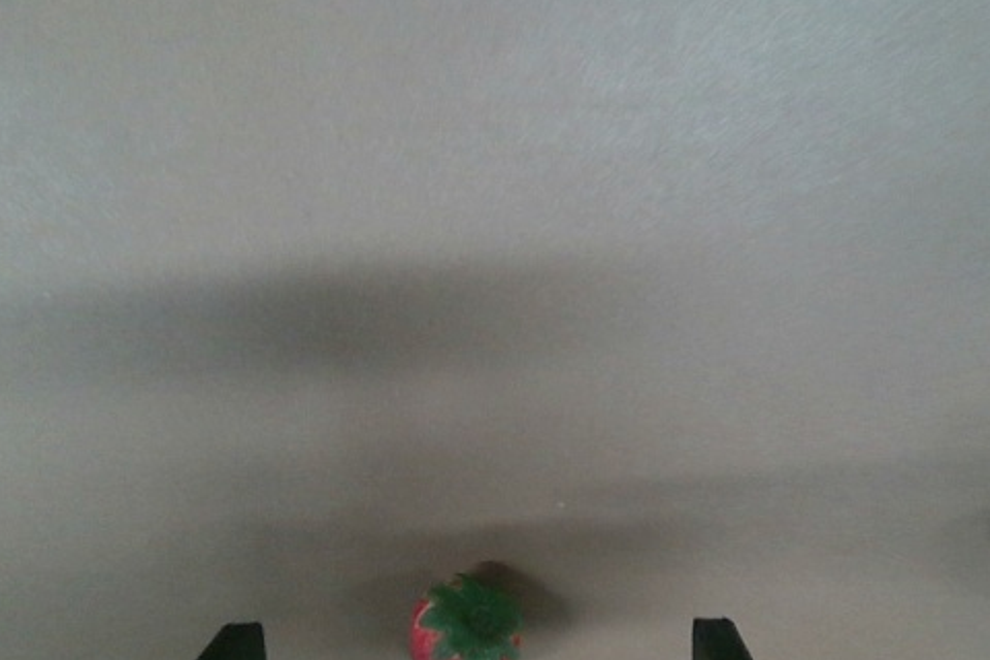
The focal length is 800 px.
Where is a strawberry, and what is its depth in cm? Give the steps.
Location: (467, 623)
Edges: (411, 636), (518, 636)
Apparent size = 518 - 411 = 107 px
Real size ~ 3.1 cm
Depth = focal length * real size / apparent size = 800 * 3.1 / 107 = 23.2 cm
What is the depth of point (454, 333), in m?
0.225
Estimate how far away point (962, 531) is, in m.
0.234
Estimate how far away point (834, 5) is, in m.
0.205
